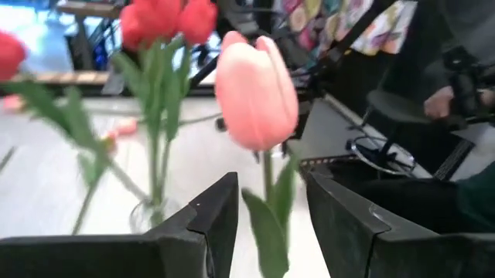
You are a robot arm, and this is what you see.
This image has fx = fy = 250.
**How far does the pink tulip near (271, 120) sit from the gripper fingertips (inches)?**
1.1 in.

**How much more must the gripper move forward for its fingers to be level with the long green leaf near (268, 235) (inches)?**
0.2 in.

**Would the tool's pointing direction hit within 0.52 in of the long green leaf near (268, 235)?**
Nope.

